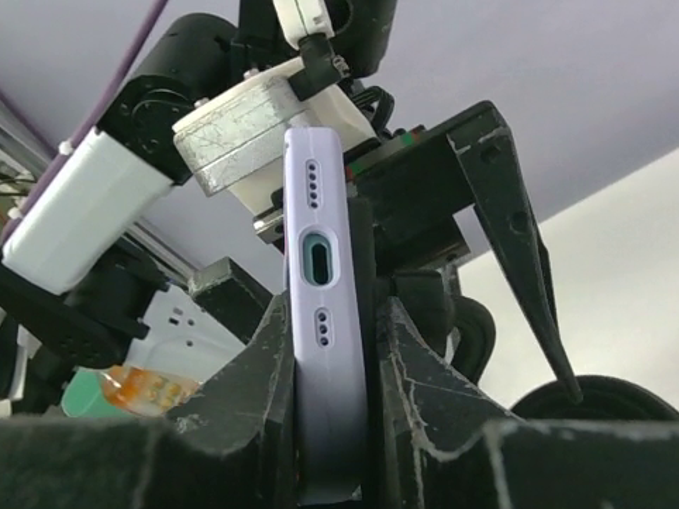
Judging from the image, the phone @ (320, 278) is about 6.9 cm long.
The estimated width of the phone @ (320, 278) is 1.2 cm.
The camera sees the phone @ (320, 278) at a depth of 11.1 cm.
